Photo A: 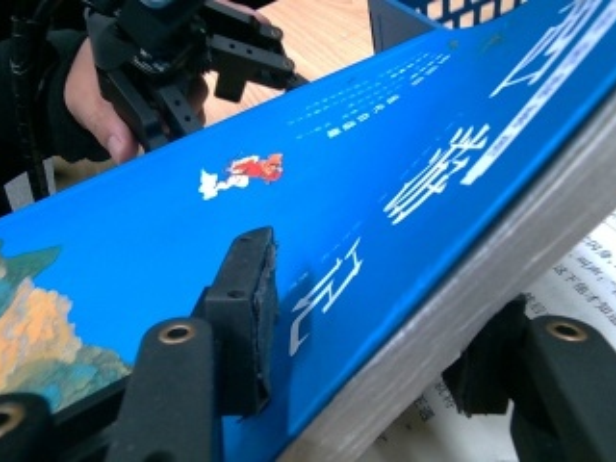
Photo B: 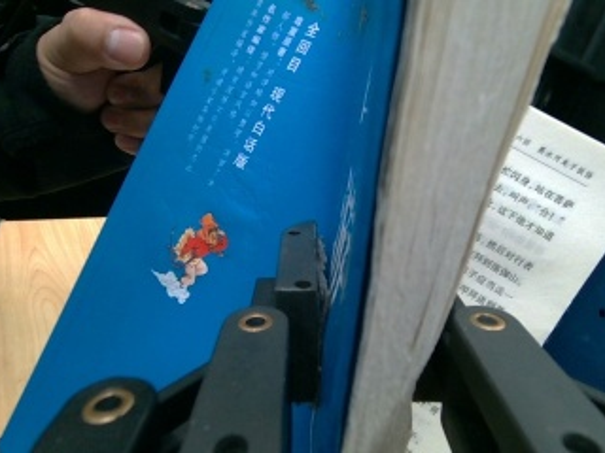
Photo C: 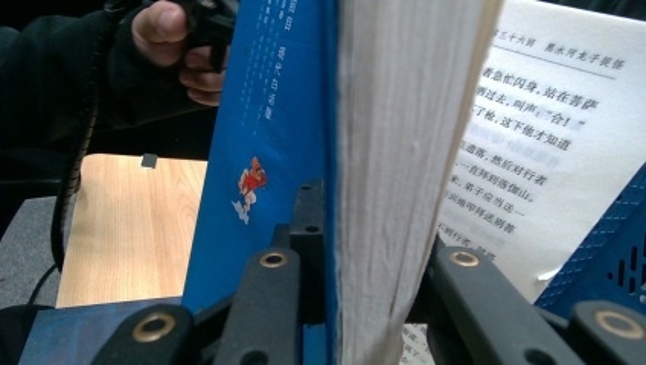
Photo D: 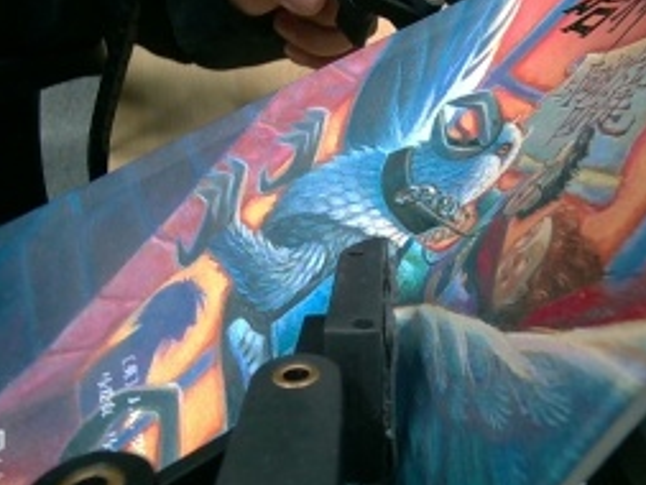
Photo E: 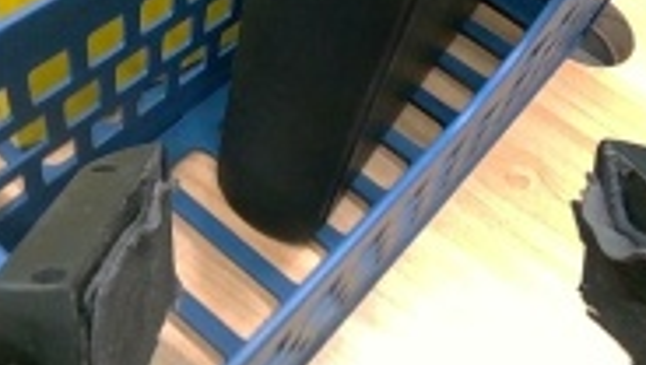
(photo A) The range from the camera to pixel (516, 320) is 73 mm.
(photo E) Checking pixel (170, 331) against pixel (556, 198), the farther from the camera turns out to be pixel (556, 198).
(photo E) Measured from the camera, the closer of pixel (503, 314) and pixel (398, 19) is pixel (398, 19).
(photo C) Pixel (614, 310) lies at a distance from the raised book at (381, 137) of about 50 mm.
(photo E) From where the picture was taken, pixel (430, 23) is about 191 mm away.
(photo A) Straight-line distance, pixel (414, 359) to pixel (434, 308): 10 mm.
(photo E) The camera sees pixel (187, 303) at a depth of 221 mm.
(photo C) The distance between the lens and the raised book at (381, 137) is 54 mm.
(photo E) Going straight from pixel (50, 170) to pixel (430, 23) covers 113 mm.
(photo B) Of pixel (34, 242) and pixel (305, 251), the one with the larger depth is pixel (34, 242).
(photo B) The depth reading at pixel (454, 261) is 63 mm.
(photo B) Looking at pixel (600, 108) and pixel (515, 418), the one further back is pixel (600, 108).
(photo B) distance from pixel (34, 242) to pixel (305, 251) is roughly 475 mm
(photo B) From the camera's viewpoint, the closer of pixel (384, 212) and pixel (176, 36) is pixel (384, 212).
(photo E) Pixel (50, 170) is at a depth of 214 mm.
